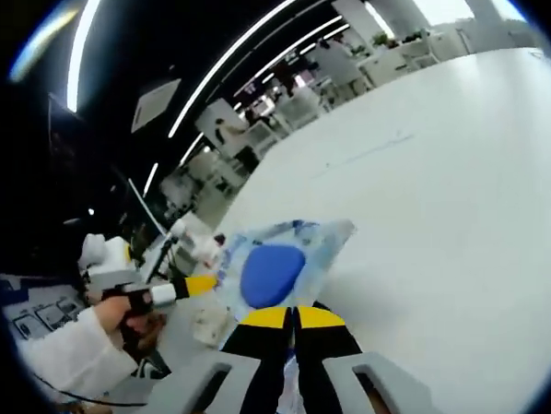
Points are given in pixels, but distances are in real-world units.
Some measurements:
Question: What is the direct line distance between the spot at (207, 189) and the spot at (218, 166)?
Answer: 1.00 metres

Question: What is the direct line distance between the spot at (161, 288) and the spot at (288, 173)?
Answer: 0.52 metres

Question: What is the direct line distance between the spot at (384, 261) and the spot at (172, 283)?
Answer: 0.26 metres

Question: which one closer to camera, the spot at (225, 183) or the spot at (161, 288)?
Answer: the spot at (161, 288)

Question: What's the depth of the spot at (172, 283) in this frame?
Answer: 0.20 metres

Question: i need the depth for the spot at (218, 166)
Answer: 4.00 metres

